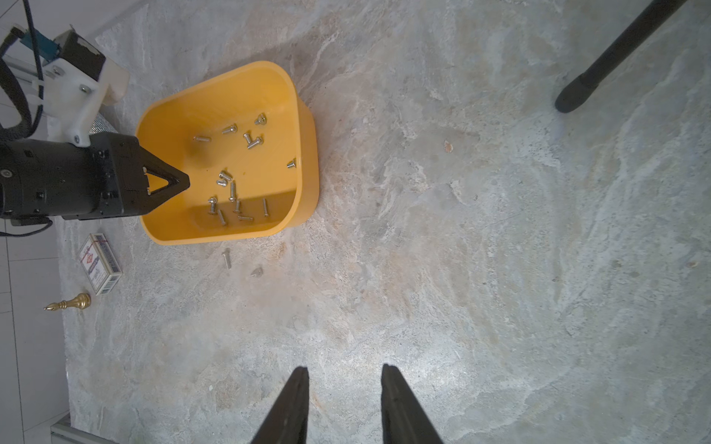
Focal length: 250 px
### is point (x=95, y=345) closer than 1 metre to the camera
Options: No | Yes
Yes

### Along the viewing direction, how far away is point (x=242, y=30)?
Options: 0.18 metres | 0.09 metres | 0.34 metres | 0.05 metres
0.34 metres

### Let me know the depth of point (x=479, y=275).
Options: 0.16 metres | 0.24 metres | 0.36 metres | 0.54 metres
0.24 metres

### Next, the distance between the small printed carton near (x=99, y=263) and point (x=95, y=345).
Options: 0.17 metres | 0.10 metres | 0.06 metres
0.17 metres

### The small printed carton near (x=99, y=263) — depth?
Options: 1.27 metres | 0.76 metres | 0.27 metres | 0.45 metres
0.45 metres

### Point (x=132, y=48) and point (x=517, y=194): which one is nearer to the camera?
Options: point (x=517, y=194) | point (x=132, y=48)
point (x=517, y=194)

